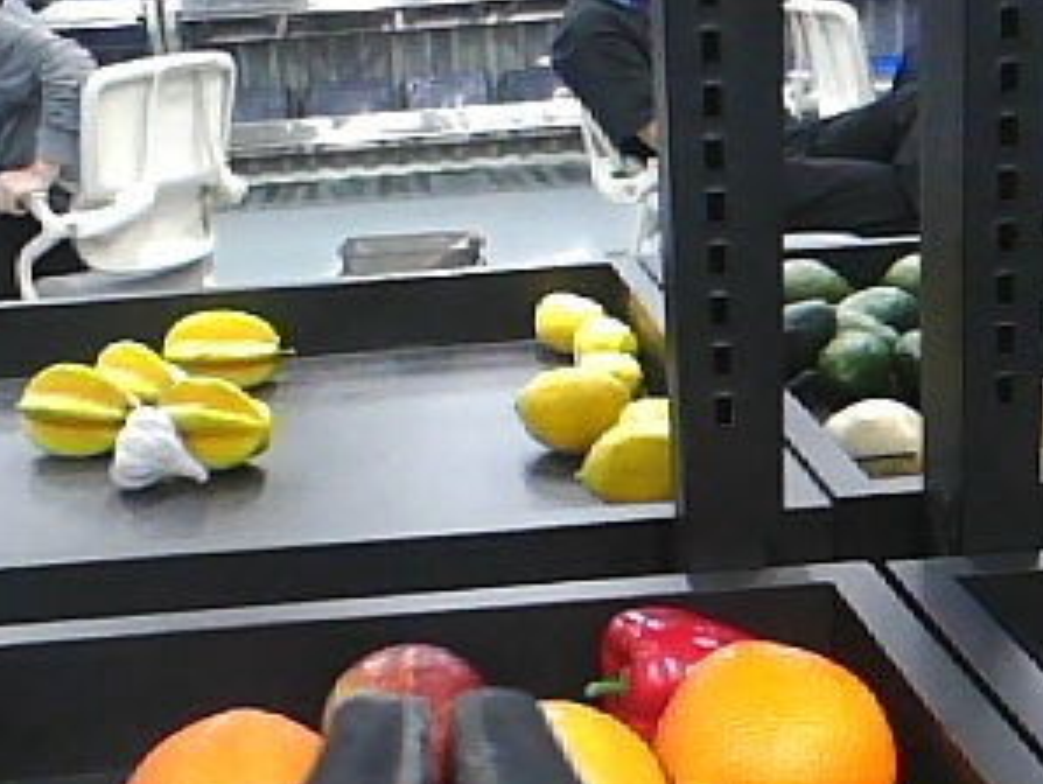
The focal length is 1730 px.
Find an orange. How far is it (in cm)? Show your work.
Location: (771, 740)
Edge pixels: (663, 764), (894, 764)
Span in pixels = 894 − 663 = 231 px
Real span ≈ 9.0 cm
Depth = focal length × real span ÷ span in pixels = 1730 × 9.0 ÷ 231 = 67.4 cm
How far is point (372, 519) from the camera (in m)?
1.176
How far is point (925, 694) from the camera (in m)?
0.706
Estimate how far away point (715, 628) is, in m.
0.802
